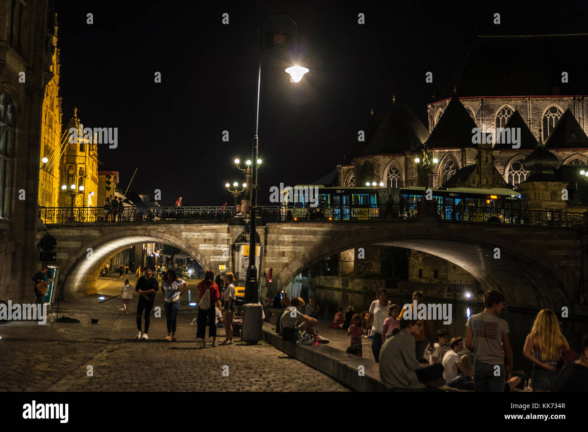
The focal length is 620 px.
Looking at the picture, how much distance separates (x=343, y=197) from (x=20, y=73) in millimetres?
24851

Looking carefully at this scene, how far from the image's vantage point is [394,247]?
61.6 meters

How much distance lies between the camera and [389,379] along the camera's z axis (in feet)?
23.3

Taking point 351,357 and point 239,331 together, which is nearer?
point 351,357

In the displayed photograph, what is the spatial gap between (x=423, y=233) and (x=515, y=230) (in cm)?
578

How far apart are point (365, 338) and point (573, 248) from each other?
65.9 ft

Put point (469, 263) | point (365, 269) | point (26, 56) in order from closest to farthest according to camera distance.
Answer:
point (26, 56), point (469, 263), point (365, 269)

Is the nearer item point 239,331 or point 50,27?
point 239,331

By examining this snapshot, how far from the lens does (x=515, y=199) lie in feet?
151

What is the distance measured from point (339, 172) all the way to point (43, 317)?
63533mm

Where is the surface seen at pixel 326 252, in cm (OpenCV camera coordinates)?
(166, 186, 3155)

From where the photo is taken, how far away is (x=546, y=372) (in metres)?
7.21

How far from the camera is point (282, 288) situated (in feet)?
102

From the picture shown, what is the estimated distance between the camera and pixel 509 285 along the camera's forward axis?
41719 mm

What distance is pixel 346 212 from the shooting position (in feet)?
126

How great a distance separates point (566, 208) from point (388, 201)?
2167cm

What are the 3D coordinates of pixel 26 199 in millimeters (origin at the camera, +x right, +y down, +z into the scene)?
(-7755, -486, 18078)

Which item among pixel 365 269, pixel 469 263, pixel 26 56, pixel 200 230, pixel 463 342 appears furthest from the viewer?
pixel 365 269

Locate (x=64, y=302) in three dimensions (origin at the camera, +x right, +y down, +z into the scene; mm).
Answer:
(-10653, 4017, 28953)

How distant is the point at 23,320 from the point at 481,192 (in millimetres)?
34635

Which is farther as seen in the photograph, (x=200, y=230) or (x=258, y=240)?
(x=200, y=230)

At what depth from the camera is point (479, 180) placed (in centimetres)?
5609
